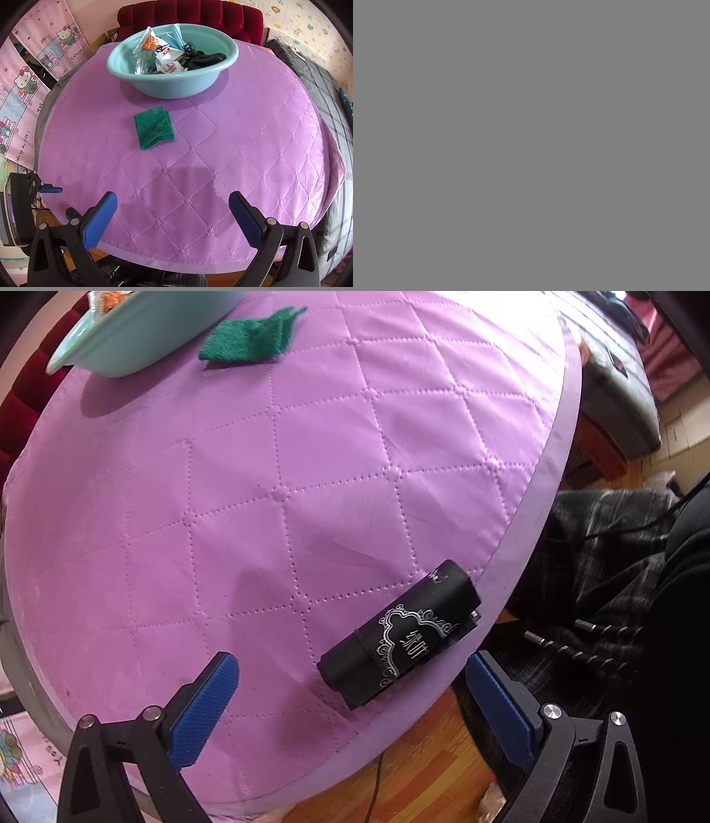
the light blue basin at (172,86) camera range (centimeters): 20
estimated depth of the quilted purple cover at (220,155) (centimeters): 21
the green folded cloth at (153,128) observed depth (centimeters): 24
